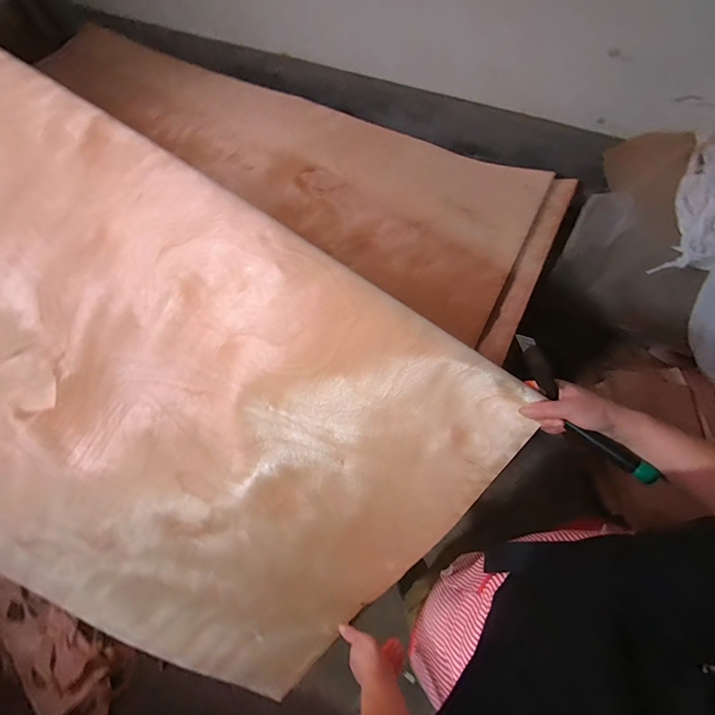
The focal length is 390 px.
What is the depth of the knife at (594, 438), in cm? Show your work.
Opposite edges: (514, 338), (653, 483)
True span across the view: about 23.0 cm
Span in the image = sqrt((653 - 514)^2 + (483 - 338)^2) = 201 px
Depth = focal length * true span / span in the image = 390 * 23.0 / 201 = 44.6 cm
